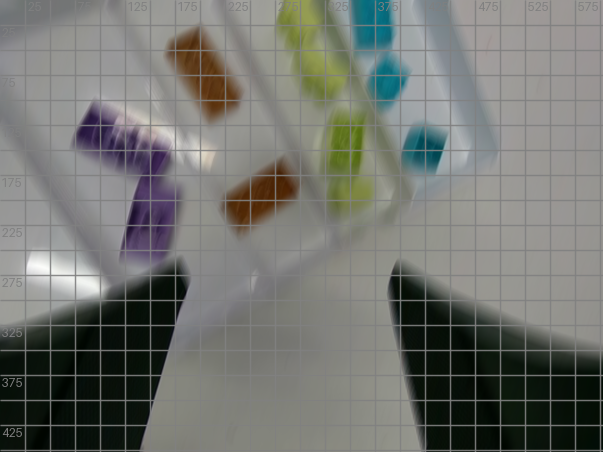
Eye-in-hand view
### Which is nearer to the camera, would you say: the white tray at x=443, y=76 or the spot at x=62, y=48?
The spot at x=62, y=48.

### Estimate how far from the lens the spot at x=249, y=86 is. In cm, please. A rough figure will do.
Around 32 cm.

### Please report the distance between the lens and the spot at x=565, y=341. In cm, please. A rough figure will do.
Around 46 cm.

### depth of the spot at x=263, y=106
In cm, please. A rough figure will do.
Around 33 cm.

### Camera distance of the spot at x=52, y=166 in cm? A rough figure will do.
Around 28 cm.

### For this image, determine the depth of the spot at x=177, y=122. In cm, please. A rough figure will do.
Around 31 cm.

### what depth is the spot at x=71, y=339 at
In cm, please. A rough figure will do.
Around 8 cm.

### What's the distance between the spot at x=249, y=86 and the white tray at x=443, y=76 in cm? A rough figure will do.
Around 20 cm.

